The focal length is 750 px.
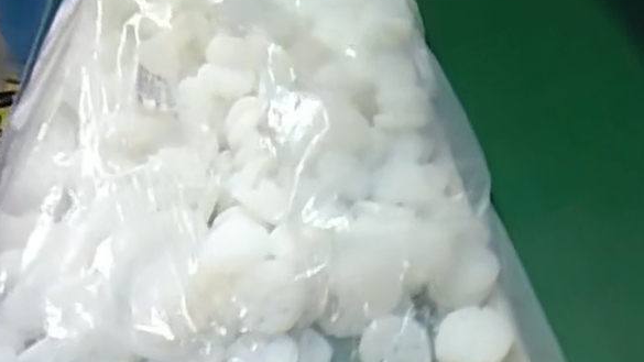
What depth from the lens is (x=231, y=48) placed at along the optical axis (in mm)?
531

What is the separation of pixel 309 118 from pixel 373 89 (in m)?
0.093

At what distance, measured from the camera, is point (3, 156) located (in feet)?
1.634

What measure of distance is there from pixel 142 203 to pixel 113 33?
156 mm

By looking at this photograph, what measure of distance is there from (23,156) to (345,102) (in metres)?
0.207

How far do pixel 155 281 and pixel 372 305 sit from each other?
11.4 cm

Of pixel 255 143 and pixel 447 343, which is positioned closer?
pixel 447 343

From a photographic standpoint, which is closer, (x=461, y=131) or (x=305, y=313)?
(x=305, y=313)

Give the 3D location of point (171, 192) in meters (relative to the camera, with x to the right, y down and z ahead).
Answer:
(-0.083, 0.008, 0.427)

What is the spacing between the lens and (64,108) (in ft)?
1.737

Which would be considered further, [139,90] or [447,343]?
[139,90]

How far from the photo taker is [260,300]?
394 mm

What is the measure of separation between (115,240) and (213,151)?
0.087 m

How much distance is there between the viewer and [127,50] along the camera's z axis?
52.1 centimetres

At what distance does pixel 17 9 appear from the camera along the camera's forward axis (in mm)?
1093

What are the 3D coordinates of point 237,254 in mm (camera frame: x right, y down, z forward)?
(-46, 42, 414)

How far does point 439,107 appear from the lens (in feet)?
1.732

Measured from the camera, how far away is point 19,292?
40.4 cm

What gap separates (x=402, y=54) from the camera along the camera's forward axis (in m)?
0.539

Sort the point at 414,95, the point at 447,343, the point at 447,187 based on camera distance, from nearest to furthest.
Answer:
the point at 447,343 < the point at 447,187 < the point at 414,95

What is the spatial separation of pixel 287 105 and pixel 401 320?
147 mm

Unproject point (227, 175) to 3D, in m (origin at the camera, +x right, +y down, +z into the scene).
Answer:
(-0.057, -0.001, 0.467)

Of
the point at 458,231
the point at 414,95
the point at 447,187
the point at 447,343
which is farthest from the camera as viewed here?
the point at 414,95
